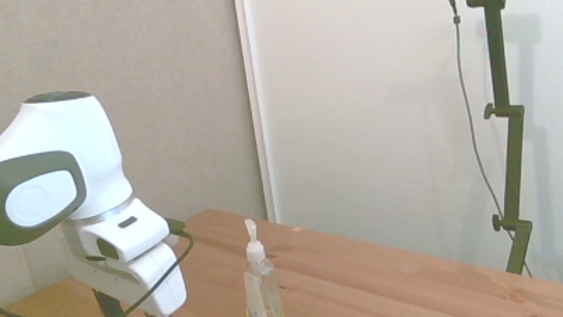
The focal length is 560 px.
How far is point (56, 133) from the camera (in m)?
0.564
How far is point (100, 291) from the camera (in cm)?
71.2
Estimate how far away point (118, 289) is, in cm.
65.7
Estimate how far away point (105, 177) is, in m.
0.605
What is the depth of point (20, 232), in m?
0.526
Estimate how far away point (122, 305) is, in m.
0.729
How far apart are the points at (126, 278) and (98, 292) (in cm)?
11.0
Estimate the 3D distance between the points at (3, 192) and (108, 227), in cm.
12.4
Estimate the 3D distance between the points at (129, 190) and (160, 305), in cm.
13.4
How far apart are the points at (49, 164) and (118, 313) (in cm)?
27.2
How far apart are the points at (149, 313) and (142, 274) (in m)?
0.081
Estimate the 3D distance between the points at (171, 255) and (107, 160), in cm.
12.6
